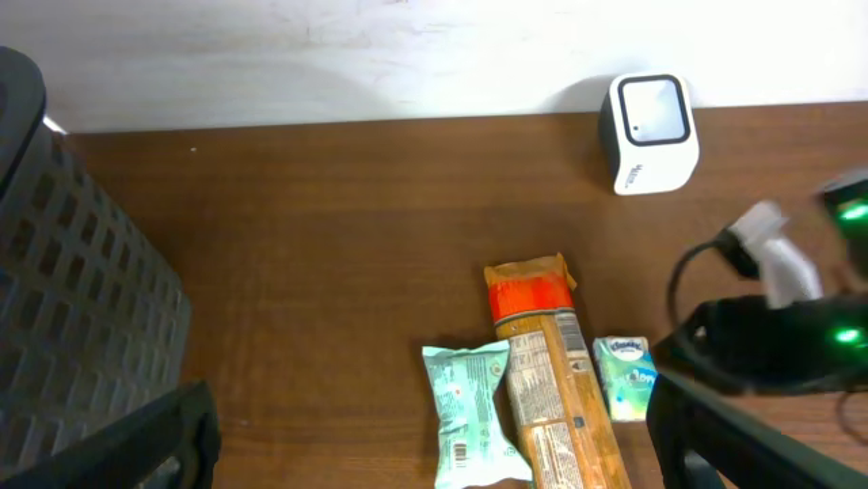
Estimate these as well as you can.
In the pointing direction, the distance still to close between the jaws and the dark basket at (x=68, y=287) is 185 millimeters.
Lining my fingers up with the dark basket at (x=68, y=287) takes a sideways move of 253 millimeters left.
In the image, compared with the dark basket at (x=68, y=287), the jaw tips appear lower.
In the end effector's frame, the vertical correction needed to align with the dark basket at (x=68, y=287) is 85 millimeters down.
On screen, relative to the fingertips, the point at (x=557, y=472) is lower.
